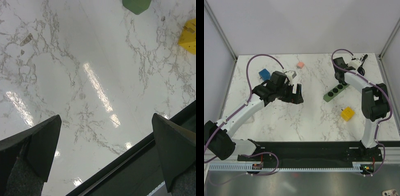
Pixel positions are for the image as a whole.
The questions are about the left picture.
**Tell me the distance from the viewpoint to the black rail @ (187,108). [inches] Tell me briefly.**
The depth of the black rail @ (187,108) is 16.3 inches.

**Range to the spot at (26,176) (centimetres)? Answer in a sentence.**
Looking through the camera, the spot at (26,176) is about 8.9 centimetres away.

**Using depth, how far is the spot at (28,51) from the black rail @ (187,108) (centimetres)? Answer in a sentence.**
A straight line from the spot at (28,51) to the black rail @ (187,108) would be 39.8 centimetres long.

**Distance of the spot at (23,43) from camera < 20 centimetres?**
nope

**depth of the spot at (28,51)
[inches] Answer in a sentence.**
Looking through the camera, the spot at (28,51) is about 10.7 inches away.

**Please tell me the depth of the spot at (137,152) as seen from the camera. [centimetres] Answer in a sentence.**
The distance from the camera to the spot at (137,152) is 38.9 centimetres.

